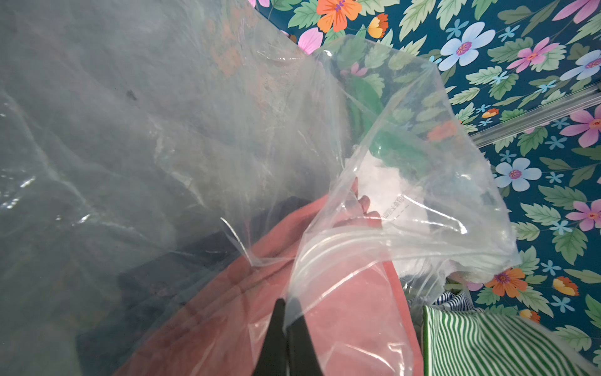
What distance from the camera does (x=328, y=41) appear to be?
0.377m

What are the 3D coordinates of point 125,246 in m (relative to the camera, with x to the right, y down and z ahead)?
(-0.108, 0.035, 0.135)

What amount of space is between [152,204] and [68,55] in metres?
0.112

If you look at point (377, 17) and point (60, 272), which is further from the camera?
point (377, 17)

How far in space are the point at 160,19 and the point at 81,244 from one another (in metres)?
0.199

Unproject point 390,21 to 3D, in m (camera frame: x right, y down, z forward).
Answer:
(0.166, -0.264, 0.352)

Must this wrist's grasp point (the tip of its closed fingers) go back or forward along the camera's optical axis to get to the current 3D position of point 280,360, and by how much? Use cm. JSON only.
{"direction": "back", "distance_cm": 3.2}

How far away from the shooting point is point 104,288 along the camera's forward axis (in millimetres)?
124

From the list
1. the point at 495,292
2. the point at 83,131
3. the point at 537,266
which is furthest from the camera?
the point at 495,292

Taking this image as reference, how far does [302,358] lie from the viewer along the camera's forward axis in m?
0.064

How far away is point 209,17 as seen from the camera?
24.4cm

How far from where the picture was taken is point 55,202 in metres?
0.121

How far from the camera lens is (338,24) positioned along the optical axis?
1.157 feet

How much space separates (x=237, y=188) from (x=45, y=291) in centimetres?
12.9

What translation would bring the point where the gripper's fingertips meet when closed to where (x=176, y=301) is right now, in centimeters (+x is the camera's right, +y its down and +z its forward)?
(-8.0, 2.3, 4.9)

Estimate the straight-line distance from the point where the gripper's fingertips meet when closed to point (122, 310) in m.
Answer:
0.108

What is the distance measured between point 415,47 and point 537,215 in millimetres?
525

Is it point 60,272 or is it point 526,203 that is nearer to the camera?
point 60,272

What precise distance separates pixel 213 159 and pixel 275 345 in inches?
6.24

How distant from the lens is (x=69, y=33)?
0.151 m

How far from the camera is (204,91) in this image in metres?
0.209

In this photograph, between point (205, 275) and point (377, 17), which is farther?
point (377, 17)

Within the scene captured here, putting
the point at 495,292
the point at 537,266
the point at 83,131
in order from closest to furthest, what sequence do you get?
the point at 83,131 < the point at 537,266 < the point at 495,292

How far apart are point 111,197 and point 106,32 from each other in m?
0.129

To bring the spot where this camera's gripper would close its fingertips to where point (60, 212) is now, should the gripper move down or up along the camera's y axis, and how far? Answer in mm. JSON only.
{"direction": "up", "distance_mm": 38}

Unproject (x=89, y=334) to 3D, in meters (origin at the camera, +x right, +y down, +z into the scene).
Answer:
(-0.112, 0.075, 0.115)

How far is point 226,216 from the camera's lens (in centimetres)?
18.4
